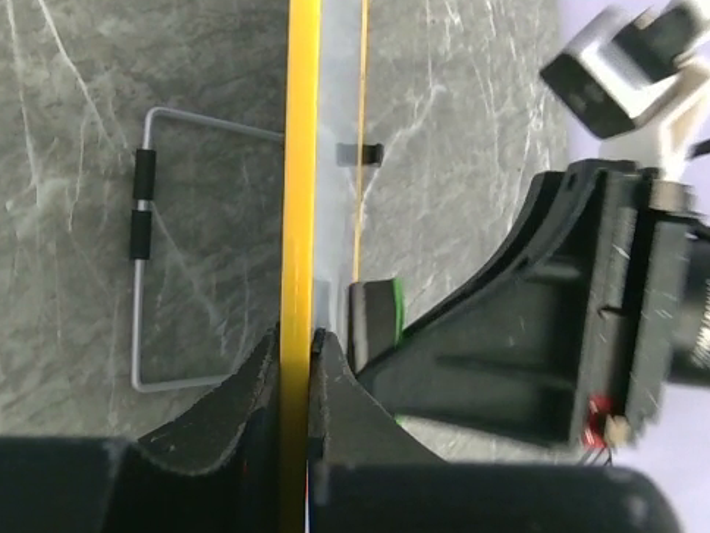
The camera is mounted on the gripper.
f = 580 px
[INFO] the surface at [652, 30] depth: 8.0 inches.
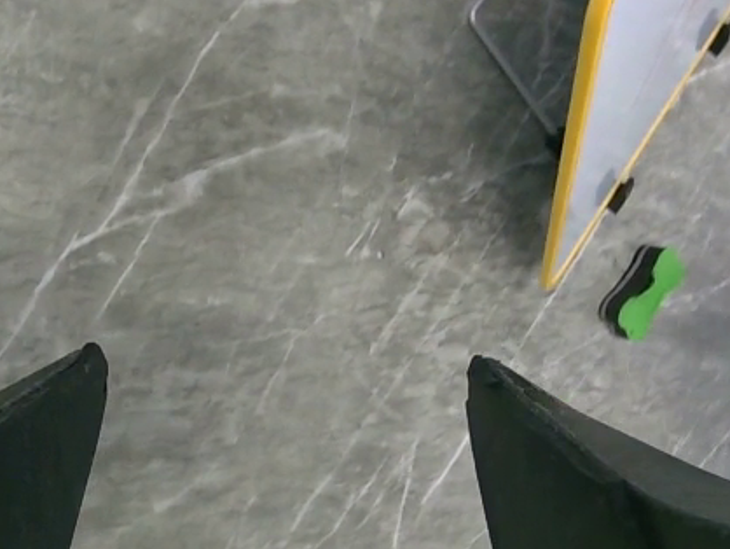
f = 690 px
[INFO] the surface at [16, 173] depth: 11.5 inches.
